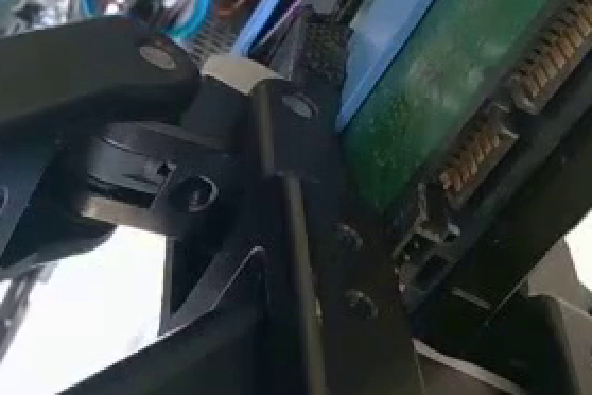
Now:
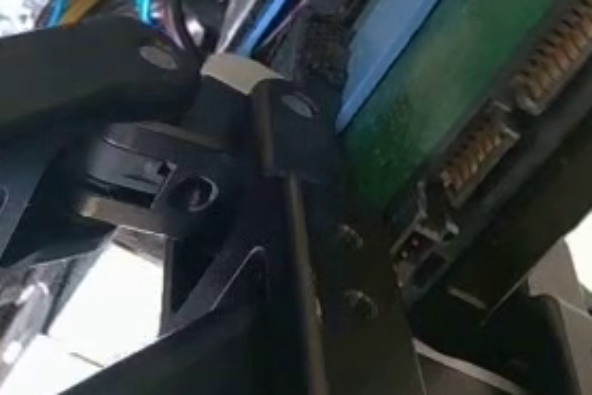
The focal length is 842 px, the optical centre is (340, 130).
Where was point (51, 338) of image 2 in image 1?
hidden
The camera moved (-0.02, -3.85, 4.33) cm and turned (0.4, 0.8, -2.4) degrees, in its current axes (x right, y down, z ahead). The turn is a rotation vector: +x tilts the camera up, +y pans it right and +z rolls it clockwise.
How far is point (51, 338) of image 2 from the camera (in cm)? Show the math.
Same point in image 1: hidden, so can't triangulate
Estimated depth ≈ 25.2 cm
